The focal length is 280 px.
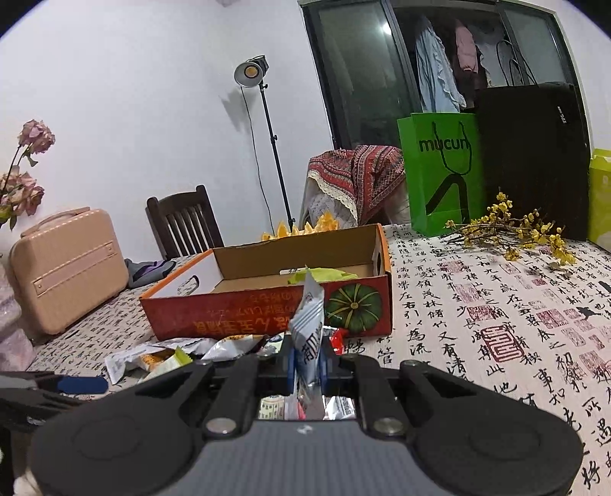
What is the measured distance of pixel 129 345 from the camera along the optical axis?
1.239 feet

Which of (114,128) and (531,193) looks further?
(114,128)

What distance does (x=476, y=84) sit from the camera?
195.2 centimetres

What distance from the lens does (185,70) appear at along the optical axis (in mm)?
1156

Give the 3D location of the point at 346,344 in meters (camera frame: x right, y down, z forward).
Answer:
(0.043, 0.074, 0.296)

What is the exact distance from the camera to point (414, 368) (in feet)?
0.271

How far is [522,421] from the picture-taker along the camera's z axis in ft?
0.149

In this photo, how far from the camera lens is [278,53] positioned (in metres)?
1.598

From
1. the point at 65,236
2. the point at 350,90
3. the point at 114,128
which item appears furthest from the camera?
the point at 350,90

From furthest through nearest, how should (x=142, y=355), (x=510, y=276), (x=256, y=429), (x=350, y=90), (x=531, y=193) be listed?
(x=350, y=90) > (x=531, y=193) > (x=510, y=276) > (x=142, y=355) > (x=256, y=429)

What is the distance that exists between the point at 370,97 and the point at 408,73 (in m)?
0.357

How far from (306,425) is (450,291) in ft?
1.153

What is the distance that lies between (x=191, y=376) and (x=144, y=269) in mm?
790

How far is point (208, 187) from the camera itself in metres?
1.410

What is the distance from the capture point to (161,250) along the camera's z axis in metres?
1.032

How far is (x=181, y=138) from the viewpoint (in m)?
1.175

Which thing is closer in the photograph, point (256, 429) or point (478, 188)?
point (256, 429)

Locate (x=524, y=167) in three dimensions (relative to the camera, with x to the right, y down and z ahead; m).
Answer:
(0.450, -0.223, 0.428)

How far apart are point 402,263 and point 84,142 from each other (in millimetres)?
1011

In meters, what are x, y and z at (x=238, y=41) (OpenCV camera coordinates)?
(-0.520, -1.774, 1.559)

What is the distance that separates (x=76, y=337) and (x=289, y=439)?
1.987ft

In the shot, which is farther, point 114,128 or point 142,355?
point 114,128

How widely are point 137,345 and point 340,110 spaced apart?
2027 millimetres
